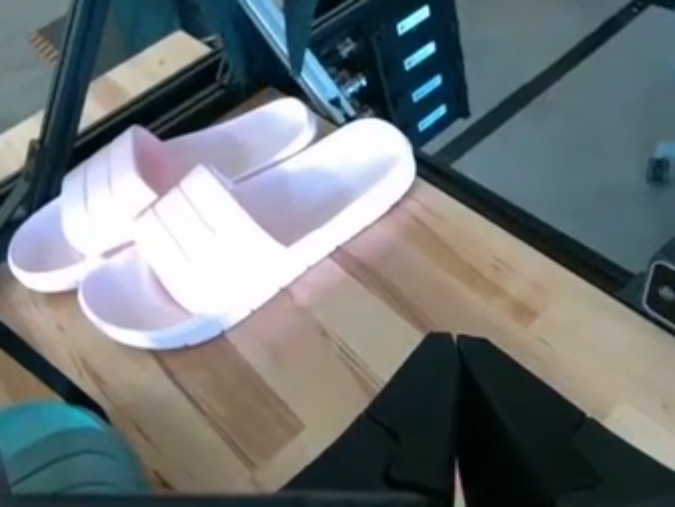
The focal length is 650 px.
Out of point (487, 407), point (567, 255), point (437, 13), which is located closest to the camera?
point (487, 407)

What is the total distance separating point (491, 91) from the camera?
73.42 inches

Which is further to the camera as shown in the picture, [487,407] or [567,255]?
[567,255]

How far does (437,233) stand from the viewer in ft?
1.46

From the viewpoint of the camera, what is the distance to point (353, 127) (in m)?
0.48

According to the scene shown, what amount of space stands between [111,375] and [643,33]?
1.94m

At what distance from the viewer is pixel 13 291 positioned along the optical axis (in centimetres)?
51.9

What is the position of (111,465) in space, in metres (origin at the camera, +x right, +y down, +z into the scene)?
(-0.114, 0.108, 0.341)

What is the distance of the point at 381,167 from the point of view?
1.550 feet

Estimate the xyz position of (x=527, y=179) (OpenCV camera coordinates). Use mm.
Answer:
(482, -187, 1600)

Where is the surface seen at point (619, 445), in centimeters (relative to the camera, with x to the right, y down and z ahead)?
(3.0, 2.0, 6.5)

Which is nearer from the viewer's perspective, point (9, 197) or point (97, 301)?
point (97, 301)

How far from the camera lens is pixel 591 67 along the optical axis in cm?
181.8

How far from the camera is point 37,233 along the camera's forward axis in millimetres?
507

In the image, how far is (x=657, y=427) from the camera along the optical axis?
0.32 m

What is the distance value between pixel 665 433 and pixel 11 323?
0.44 metres

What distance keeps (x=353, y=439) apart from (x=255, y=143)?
1.503ft

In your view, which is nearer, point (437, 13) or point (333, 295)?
point (333, 295)

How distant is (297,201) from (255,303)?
8.3 centimetres

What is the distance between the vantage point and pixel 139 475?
37.0 centimetres

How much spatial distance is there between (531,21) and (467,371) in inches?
86.25

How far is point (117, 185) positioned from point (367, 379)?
227 millimetres

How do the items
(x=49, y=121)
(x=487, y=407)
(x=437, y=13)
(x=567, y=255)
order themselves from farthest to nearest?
(x=437, y=13)
(x=49, y=121)
(x=567, y=255)
(x=487, y=407)
